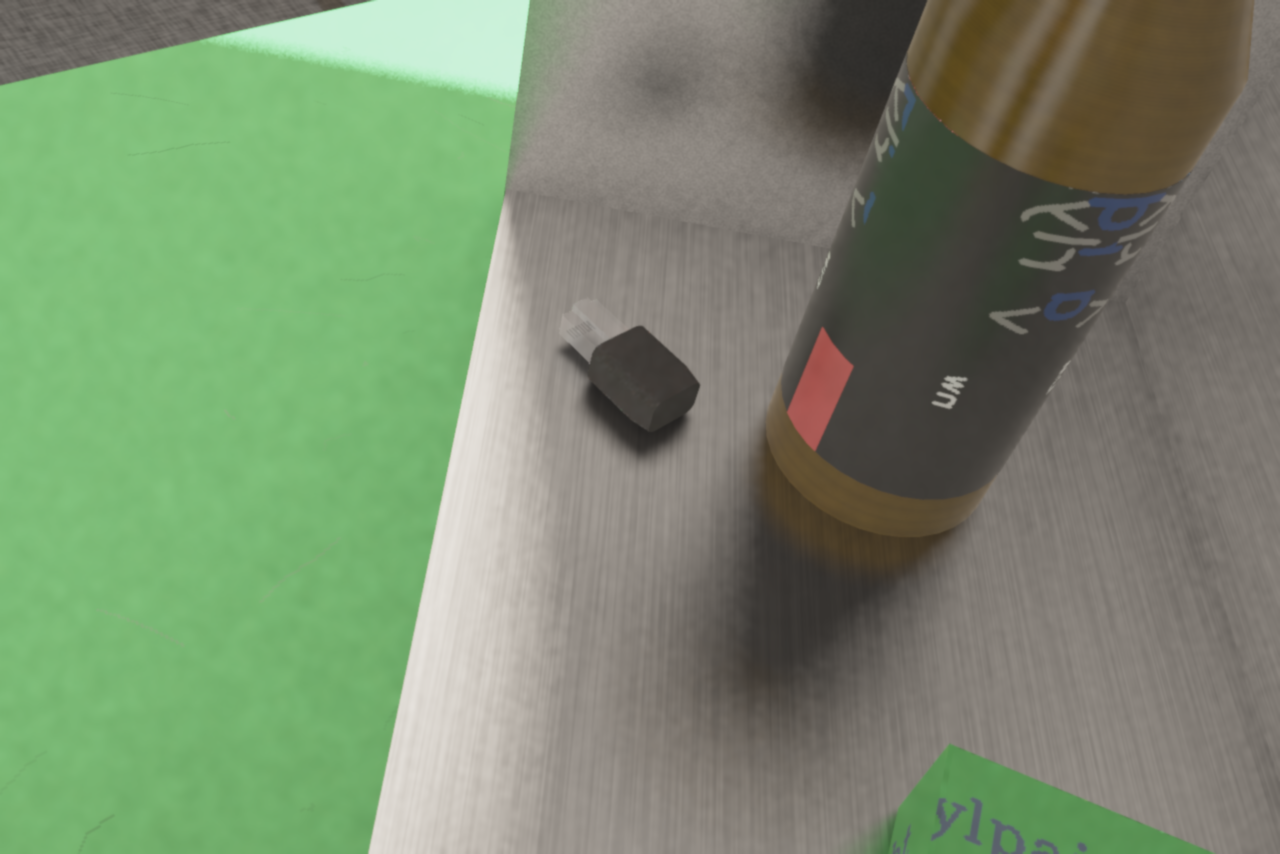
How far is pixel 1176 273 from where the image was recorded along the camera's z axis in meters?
0.35

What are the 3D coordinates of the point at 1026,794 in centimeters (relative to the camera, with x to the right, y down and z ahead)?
(7.1, 6.7, 22.3)

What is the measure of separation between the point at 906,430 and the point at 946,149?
68 millimetres

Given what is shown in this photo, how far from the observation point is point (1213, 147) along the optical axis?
13.21 inches

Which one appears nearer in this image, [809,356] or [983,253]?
[983,253]

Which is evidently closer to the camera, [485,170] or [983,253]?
[983,253]

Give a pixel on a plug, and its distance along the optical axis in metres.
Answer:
(630, 366), 0.301 metres

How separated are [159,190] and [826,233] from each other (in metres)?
0.19

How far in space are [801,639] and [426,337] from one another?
0.13 meters

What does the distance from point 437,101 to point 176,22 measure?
4.873 feet

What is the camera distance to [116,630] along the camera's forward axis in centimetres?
25.4

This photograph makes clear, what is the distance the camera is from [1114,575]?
303 mm

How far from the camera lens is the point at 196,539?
0.891 ft

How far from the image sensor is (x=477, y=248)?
354 millimetres

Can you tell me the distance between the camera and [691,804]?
0.24m

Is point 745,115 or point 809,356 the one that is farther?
point 745,115

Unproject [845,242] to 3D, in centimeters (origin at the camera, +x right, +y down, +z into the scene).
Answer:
(4.4, -4.0, 26.4)

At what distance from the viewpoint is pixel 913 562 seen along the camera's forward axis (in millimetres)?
293
